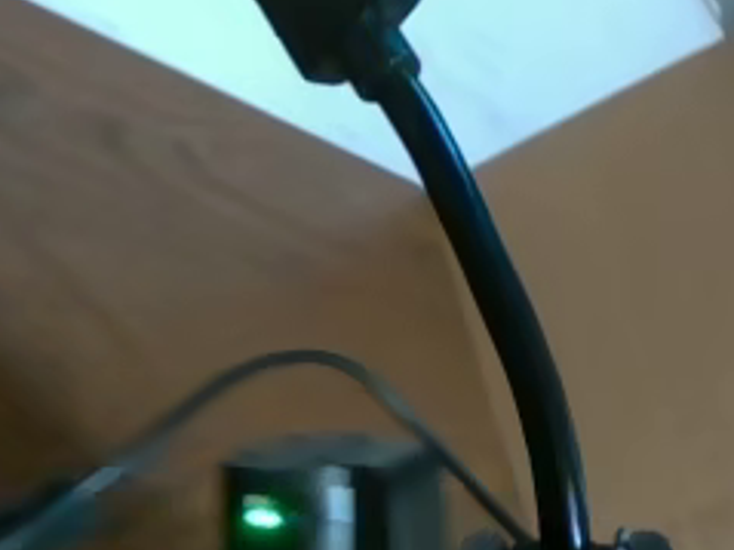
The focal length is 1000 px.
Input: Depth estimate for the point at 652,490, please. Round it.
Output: 0.90 metres.
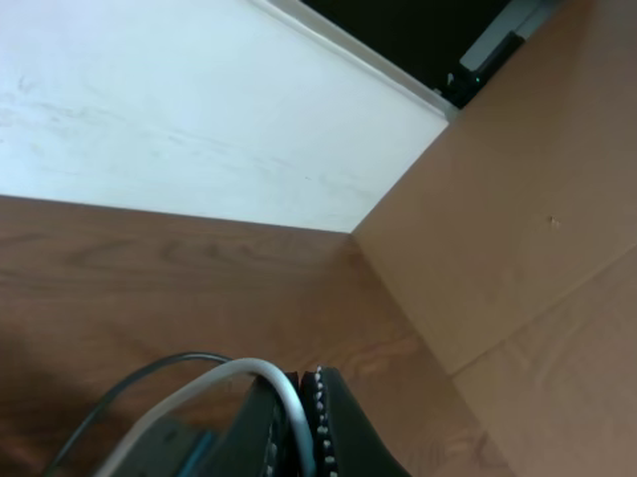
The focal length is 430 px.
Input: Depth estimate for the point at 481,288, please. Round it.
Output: 0.88 metres.
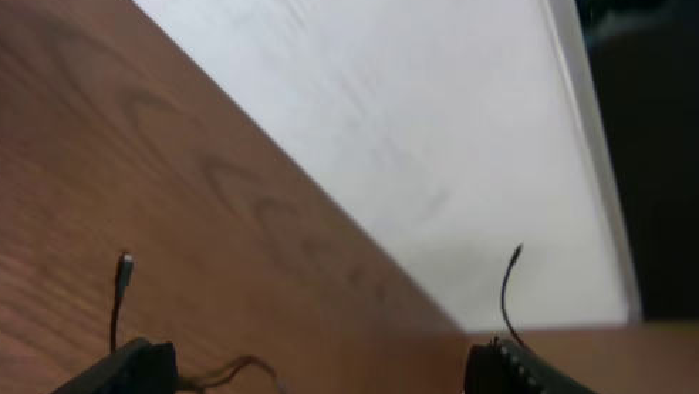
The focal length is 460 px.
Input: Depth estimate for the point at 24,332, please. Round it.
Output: 0.32 metres.
